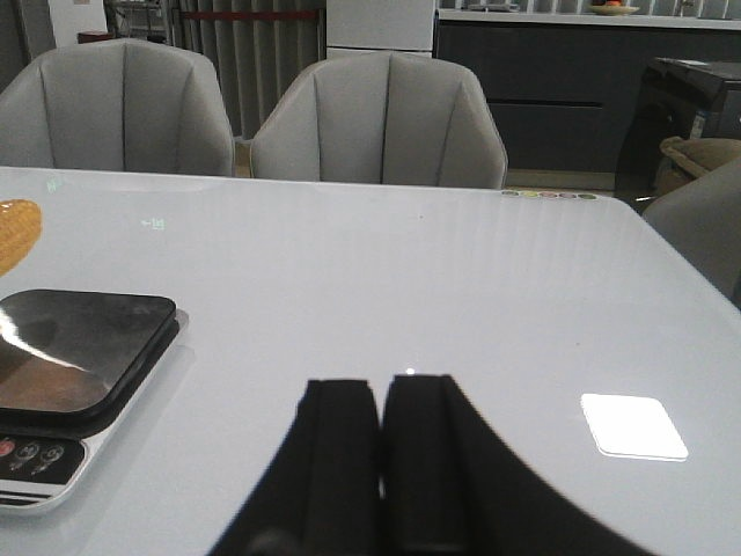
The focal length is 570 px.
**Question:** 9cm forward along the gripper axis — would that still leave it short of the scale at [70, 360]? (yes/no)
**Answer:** Yes

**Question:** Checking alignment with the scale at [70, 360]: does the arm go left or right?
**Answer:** Left, that's it.

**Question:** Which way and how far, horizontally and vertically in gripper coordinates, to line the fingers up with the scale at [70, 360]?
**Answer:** It's 19.9cm to the left and 12.0cm down in the gripper's frame.

